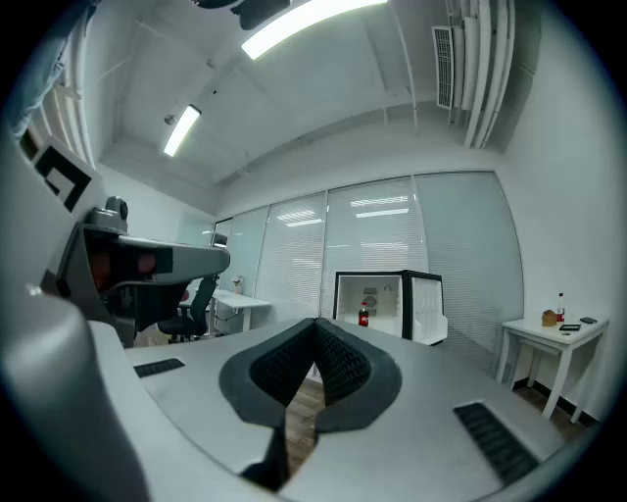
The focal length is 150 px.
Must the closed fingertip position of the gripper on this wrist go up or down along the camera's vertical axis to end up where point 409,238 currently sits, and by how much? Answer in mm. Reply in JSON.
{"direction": "up", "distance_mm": 120}

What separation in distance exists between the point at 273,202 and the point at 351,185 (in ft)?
4.47

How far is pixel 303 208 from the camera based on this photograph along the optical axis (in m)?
2.15

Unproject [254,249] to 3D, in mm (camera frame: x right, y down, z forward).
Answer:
(-1038, 72, 2447)

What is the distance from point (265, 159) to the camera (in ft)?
9.75

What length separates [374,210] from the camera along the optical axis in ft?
5.29

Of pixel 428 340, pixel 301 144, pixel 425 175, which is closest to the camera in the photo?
pixel 428 340

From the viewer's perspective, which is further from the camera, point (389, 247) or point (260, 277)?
point (260, 277)

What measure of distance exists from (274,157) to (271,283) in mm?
2630

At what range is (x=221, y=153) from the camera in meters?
2.62

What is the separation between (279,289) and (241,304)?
556mm

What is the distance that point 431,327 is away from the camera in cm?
70.7

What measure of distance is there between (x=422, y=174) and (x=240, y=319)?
10.969ft

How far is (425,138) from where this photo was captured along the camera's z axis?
1.44 m

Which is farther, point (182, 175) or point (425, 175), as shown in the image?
point (182, 175)

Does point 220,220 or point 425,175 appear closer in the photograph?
point 425,175

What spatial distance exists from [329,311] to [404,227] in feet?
3.97

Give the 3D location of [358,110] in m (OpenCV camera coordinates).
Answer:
(0.619, -1.916, 1.624)

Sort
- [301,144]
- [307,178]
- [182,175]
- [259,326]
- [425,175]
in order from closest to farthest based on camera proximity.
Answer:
[425,175], [259,326], [307,178], [301,144], [182,175]

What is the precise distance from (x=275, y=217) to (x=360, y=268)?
5.200 feet

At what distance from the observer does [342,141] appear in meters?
2.11

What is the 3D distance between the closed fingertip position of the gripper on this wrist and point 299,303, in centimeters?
181.2

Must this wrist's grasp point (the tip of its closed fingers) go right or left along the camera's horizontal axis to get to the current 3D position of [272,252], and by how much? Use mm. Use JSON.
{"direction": "left", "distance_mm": 628}

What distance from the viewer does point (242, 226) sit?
9.250ft

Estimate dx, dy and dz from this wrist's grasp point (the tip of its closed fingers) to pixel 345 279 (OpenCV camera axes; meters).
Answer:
(0.219, 0.184, 0.882)

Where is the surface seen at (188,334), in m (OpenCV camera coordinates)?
(-1.584, 1.127, 1.361)

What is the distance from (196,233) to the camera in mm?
3225
